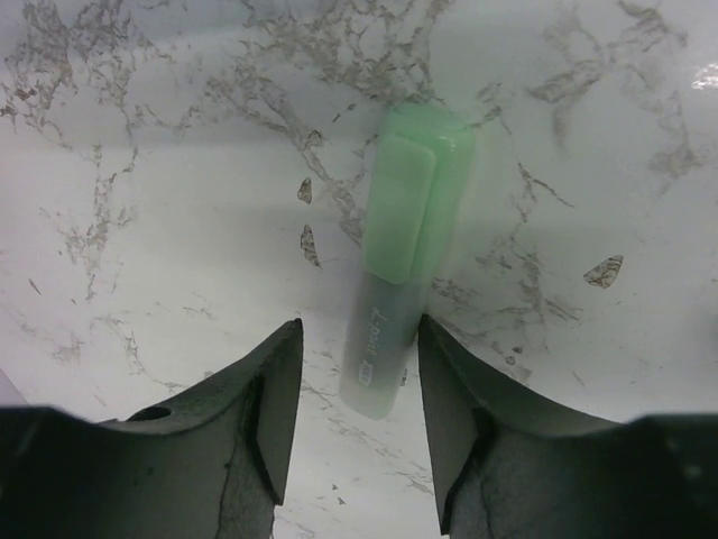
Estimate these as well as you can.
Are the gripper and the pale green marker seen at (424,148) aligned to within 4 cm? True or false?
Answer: False
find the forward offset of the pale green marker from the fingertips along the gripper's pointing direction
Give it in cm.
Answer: I'd say 1.0 cm.
